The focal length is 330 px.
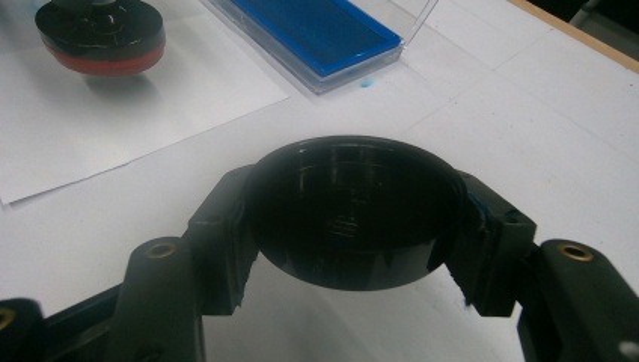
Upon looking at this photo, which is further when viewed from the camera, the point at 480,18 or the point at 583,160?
the point at 480,18

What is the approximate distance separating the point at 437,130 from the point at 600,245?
0.365 feet

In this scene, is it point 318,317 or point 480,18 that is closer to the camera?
point 318,317

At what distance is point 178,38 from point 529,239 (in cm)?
23.3

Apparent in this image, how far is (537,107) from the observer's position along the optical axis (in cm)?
25.4

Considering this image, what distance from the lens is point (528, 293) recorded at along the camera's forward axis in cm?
7.0

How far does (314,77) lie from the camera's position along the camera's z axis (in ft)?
0.680

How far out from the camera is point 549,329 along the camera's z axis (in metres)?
0.061

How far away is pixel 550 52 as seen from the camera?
316 mm

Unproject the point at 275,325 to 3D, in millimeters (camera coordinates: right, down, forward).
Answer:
(-17, 57, 128)

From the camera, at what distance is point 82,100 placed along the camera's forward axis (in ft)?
0.575

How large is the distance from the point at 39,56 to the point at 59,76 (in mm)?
22

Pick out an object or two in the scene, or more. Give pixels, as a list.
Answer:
- round black cap (354, 196)

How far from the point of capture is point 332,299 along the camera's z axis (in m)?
0.138

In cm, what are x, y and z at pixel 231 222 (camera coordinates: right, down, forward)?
(-2.0, 0.9, 7.4)

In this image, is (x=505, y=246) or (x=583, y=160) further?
(x=583, y=160)

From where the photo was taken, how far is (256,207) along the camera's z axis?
3.34 inches

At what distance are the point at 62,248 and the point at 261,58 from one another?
15.9 centimetres
